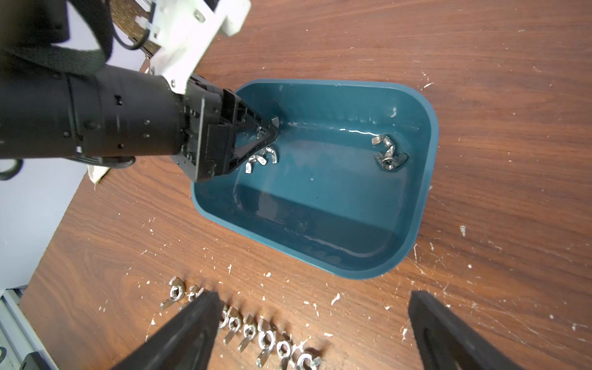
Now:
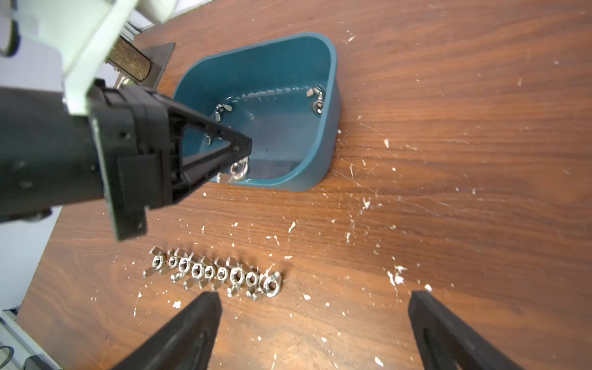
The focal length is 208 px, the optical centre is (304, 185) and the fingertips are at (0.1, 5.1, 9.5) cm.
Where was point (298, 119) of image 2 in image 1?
[361, 171]
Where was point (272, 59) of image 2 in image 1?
[341, 99]
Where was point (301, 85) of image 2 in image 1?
[366, 130]
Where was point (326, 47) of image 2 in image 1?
[424, 110]
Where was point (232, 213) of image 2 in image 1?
[265, 260]
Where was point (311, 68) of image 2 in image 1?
[386, 118]
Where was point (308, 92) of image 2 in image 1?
[373, 140]
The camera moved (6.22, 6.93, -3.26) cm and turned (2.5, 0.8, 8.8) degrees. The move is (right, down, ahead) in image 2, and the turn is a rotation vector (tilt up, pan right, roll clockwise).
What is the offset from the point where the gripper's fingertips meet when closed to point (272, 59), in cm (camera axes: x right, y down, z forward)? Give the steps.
In image 1: (341, 99)
Lens distortion: small
Without the rotation = (341, 99) rotated by (-2.5, -0.8, -8.8) degrees = (325, 105)
Disparity in x = 325 − 272 = 53 px
Pixels from centre = 325 − 304 = 21 px
Depth = (focal length × move right − pixels from centre × move ahead) ÷ disparity = (208 × 6.22 − 21 × (-3.26)) ÷ 53 = (1293.76 − (-68.46)) ÷ 53 = 1362.22 ÷ 53 = 25.7 cm
Right of the camera ≈ -4.0 cm
Down from the camera ≈ -14.6 cm
From the fingertips = (right, down, depth) − fingertips = (-4.0, -14.6, 25.7) − (0.1, 5.1, 9.5) = (-4.1, -19.7, 16.2) cm
Would the fingertips close on that exact spot? no
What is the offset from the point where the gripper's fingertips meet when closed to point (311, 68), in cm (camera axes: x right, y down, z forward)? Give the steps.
In image 1: (386, 118)
Lens distortion: small
Without the rotation = (386, 118) rotated by (-2.5, -0.8, -8.8) degrees = (371, 117)
Disparity in x = 371 − 311 = 60 px
Pixels from centre = 371 − 304 = 67 px
Depth = (focal length × move right − pixels from centre × move ahead) ÷ disparity = (208 × 6.22 − 67 × (-3.26)) ÷ 60 = (1293.76 − (-218.42)) ÷ 60 = 1512.18 ÷ 60 = 25.2 cm
Right of the camera ≈ 0.8 cm
Down from the camera ≈ -13.3 cm
From the fingertips = (right, down, depth) − fingertips = (0.8, -13.3, 25.2) − (0.1, 5.1, 9.5) = (0.7, -18.4, 15.7) cm
Would the fingertips close on that exact spot? no
